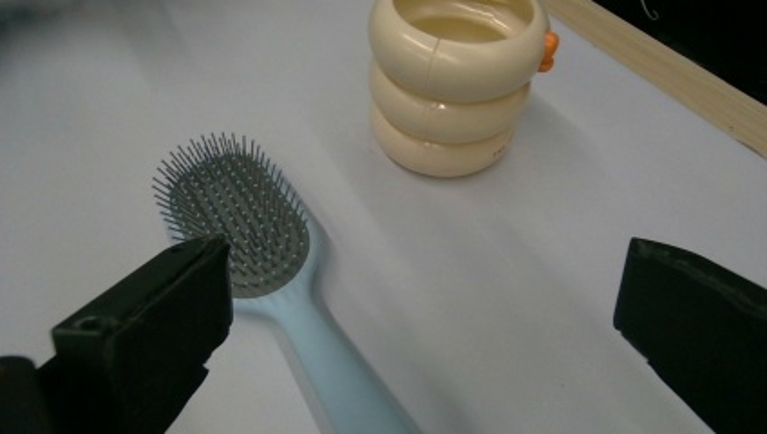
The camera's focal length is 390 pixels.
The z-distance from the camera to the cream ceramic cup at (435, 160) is 253 mm.
